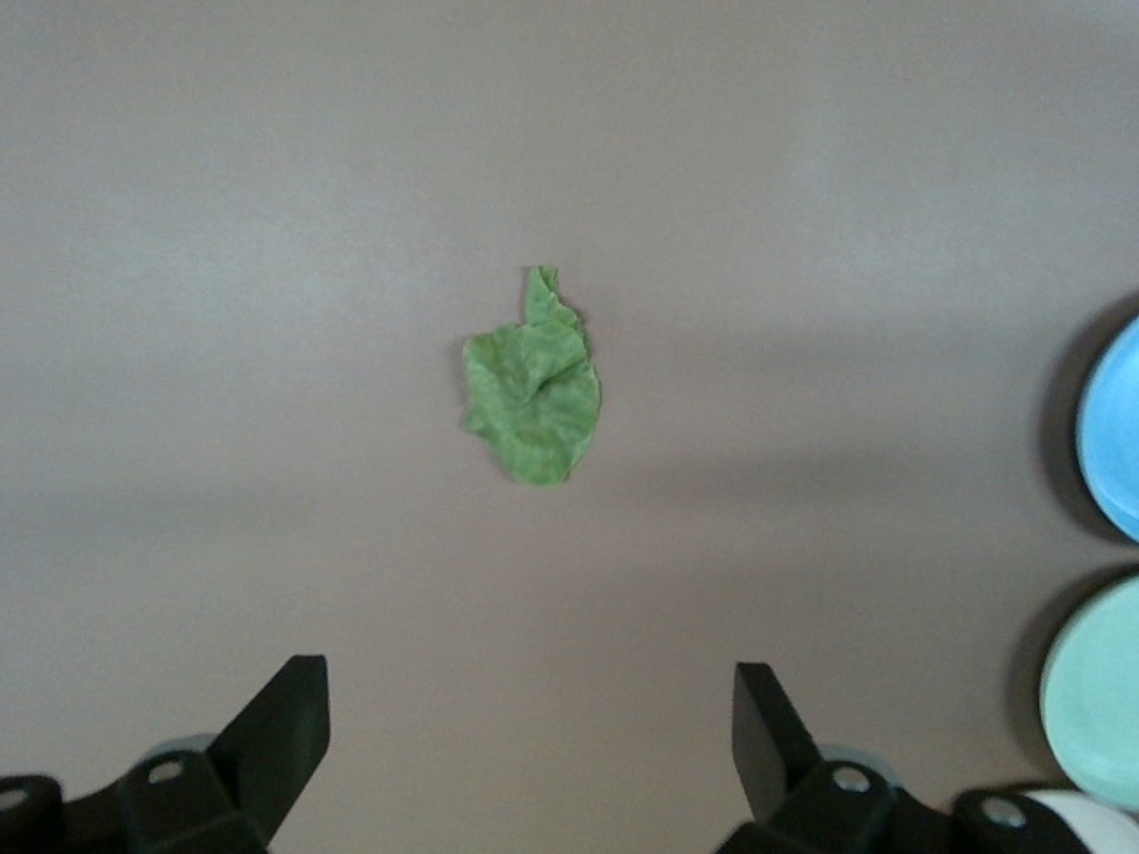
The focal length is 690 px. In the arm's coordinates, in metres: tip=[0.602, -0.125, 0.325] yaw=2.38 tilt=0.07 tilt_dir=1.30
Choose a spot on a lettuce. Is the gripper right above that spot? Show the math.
Lettuce: at (534, 395)
Going straight down, the gripper lands at: (545, 455)
Gap right in the image ≈ -0.006 m
Gap up in the image ≈ 0.043 m
Image right, in the arm's axes = (cos(yaw), sin(yaw)) = (cos(2.38), sin(2.38)) = (-0.724, 0.690)
Image up, in the arm's axes = (-sin(yaw), cos(yaw)) = (-0.690, -0.724)
Move = gap right × image right + gap up × image up = -0.006 × (-0.724, 0.690) + 0.043 × (-0.690, -0.724) = (-0.025, -0.035) m
New position = tip + move = (0.602, -0.125) + (-0.025, -0.035) = (0.577, -0.160) m
Length of the move = √((-0.025)² + (-0.035)²) = 0.043 m
Lined up (within 0.02 m)? 0.043 ≥ 0.02, so no
